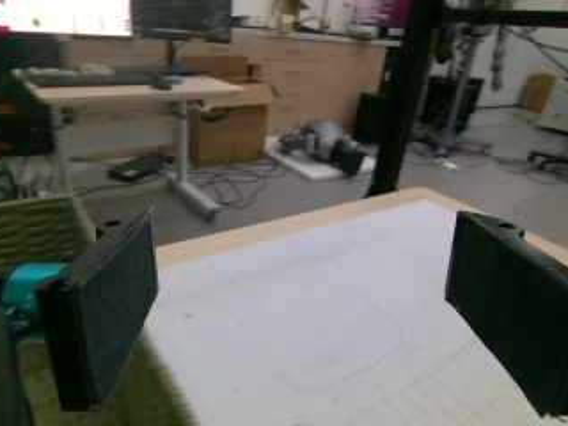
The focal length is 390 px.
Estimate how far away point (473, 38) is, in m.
3.081
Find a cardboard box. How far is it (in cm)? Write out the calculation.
Location: (226, 130)
Endpoints: (226, 57), (235, 160)
Apparent span = sqrt((235 - 226)**2 + (160 - 57)**2) = 103 px
Actual span ~ 71.1 cm
Distance = focal length * actual span / apparent span = 390 * 71.1 / 103 = 269.2 cm
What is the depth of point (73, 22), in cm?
146.6
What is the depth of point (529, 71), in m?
5.136
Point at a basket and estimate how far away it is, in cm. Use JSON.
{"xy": [36, 229], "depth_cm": 34.2}
